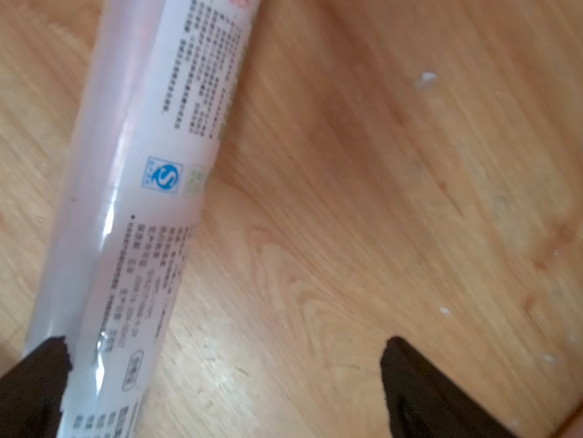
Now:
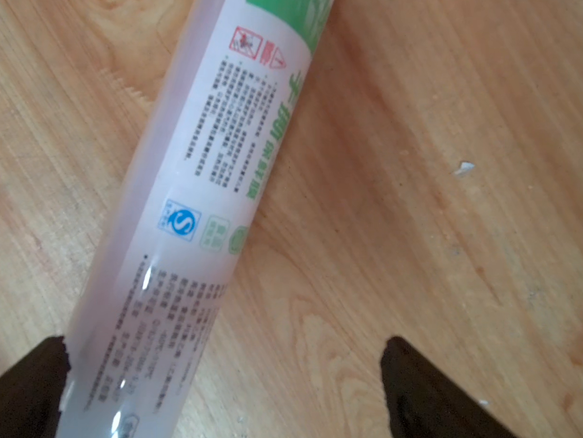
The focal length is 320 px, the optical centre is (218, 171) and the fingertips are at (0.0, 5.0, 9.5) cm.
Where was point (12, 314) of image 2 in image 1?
out of view
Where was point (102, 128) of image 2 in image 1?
[30, 72]
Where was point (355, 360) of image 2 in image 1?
[316, 282]
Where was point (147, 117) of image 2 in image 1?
[82, 58]
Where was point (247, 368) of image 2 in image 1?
[208, 298]
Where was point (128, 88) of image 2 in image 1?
[52, 25]
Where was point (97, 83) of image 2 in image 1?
[17, 22]
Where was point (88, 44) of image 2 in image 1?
out of view
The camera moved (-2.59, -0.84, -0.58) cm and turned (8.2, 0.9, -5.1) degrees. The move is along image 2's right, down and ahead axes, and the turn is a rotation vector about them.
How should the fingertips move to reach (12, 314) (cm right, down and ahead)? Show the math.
Same point in image 1: out of view, so can't triangulate
Depth by eye ≈ 13.9 cm
Right of the camera ≈ -9.0 cm
Down from the camera ≈ 5.8 cm
From the fingertips = (right, down, depth) - fingertips = (-9.0, 5.8, 13.9) - (0.0, 5.0, 9.5) = (-9.0, 0.8, 4.4) cm
Between the fingers? no
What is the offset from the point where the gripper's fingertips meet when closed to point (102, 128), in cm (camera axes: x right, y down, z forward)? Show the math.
Same point in image 1: (30, 72)
Lens distortion: small
Without the rotation = (30, 72) rotated by (-8.2, -0.9, 5.1) degrees = (38, 104)
Parallax in x = 38 - 102 = -64 px
Pixels from centre = 38 - 218 = -180 px
Depth = (focal length · move right - pixels from centre · move ahead) / parallax = (320 · (-2.59) - (-180) · (-0.58)) / (-64) = (-828.8 - 104.4) / (-64) = -933.2 / (-64) = 14.6 cm
Right of the camera ≈ -5.3 cm
Down from the camera ≈ -1.8 cm
From the fingertips = (right, down, depth) - fingertips = (-5.3, -1.8, 14.6) - (0.0, 5.0, 9.5) = (-5.3, -6.8, 5.1) cm
Between the fingers? no
